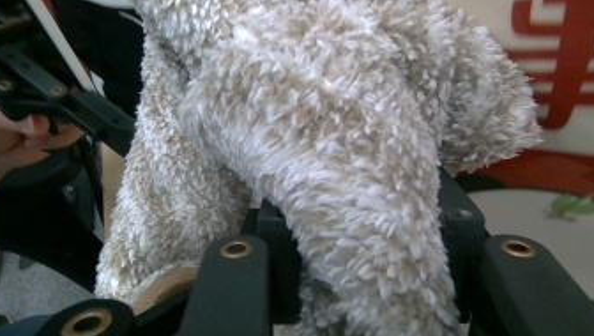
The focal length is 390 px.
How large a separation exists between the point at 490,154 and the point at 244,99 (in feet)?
0.193

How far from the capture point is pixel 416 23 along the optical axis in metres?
0.079

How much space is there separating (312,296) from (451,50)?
0.193 feet

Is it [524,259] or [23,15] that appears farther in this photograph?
[23,15]

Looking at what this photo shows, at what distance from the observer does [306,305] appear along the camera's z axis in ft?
0.257

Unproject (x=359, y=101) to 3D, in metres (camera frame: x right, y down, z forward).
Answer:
(0.013, -0.013, 0.077)

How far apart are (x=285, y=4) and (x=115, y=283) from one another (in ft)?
0.278

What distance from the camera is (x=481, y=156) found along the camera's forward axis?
9.0 centimetres

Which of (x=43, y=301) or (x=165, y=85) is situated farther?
(x=43, y=301)

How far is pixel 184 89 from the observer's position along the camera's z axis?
0.325 ft

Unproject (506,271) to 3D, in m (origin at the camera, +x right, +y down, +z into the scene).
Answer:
(0.036, 0.018, 0.063)

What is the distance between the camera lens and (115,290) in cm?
10.6

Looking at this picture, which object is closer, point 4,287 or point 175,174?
point 175,174

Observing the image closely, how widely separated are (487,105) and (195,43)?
0.067 meters

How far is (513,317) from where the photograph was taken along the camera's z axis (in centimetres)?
5.6

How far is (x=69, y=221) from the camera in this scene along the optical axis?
467 mm

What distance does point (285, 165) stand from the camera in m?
0.078

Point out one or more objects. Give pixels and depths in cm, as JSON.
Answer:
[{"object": "cloth", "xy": [338, 133], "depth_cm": 7.6}]
